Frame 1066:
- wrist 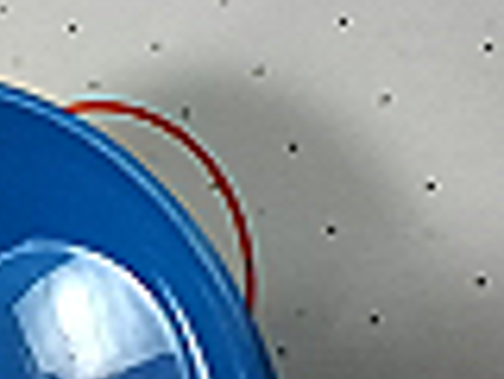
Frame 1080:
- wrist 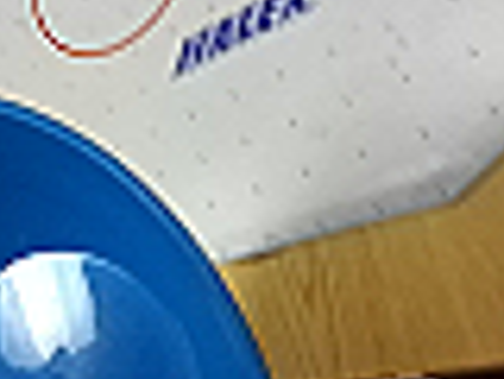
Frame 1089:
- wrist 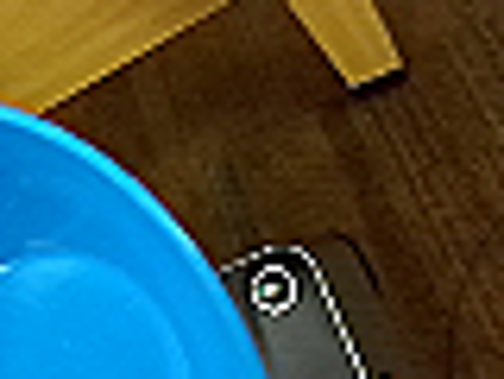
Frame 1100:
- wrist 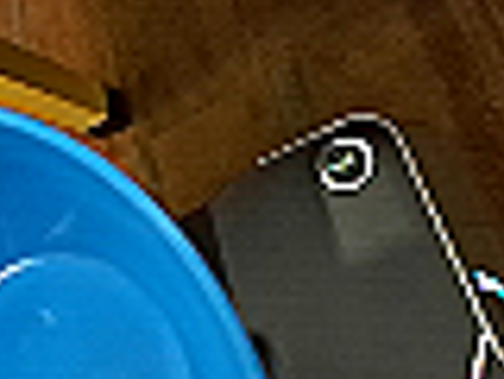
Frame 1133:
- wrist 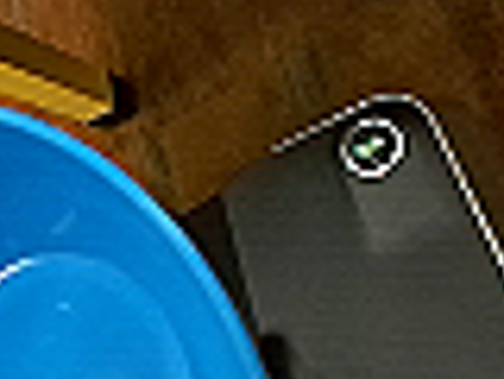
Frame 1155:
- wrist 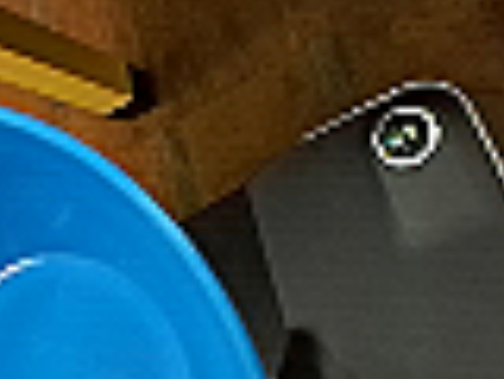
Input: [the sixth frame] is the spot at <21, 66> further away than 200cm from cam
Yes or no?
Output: No.
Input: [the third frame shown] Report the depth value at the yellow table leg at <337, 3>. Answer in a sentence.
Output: The yellow table leg at <337, 3> appears at a camera distance of 68.9cm.
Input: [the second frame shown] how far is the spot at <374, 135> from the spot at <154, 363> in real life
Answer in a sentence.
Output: Measured point to point, the spot at <154, 363> and the spot at <374, 135> are 14.8cm apart.
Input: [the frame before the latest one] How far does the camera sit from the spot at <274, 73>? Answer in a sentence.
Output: The z-distance from the camera to the spot at <274, 73> is 96.0cm.
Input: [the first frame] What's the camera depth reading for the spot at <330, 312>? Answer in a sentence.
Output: The distance between the camera and the spot at <330, 312> comes out to 15.0cm.
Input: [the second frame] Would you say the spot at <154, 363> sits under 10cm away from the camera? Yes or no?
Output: No.
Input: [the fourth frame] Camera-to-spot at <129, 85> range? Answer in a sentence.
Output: Looking through the camera, the spot at <129, 85> is about 116.9cm away.
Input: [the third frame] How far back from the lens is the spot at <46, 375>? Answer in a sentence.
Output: The camera is separated from the spot at <46, 375> by 16.6cm.
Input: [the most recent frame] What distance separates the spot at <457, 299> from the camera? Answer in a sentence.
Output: The distance between the lens and the spot at <457, 299> is 48.3cm.
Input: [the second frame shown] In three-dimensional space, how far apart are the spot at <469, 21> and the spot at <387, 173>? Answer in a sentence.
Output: As the crow flies, the spot at <469, 21> to the spot at <387, 173> is 6.8cm.
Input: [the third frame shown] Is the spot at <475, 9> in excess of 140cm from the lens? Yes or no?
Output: No.
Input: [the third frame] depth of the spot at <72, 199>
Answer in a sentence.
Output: The z-distance from the camera to the spot at <72, 199> is 13.6cm.
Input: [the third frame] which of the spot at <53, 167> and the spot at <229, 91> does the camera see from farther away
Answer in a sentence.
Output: Between the spot at <53, 167> and the spot at <229, 91>, the more distant from the lens is the spot at <229, 91>.
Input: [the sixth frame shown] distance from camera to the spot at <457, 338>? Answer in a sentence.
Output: In camera coordinates, the spot at <457, 338> has a depth of 47.6cm.
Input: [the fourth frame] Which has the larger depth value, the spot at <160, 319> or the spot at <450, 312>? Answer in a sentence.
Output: From the camera's viewpoint, the farther of the spot at <160, 319> and the spot at <450, 312> is the spot at <450, 312>.
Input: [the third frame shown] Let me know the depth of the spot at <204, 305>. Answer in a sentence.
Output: Relative to the camera, the spot at <204, 305> sits at a depth of 11.9cm.
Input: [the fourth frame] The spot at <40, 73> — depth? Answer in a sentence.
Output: The range from the camera to the spot at <40, 73> is 93.7cm.
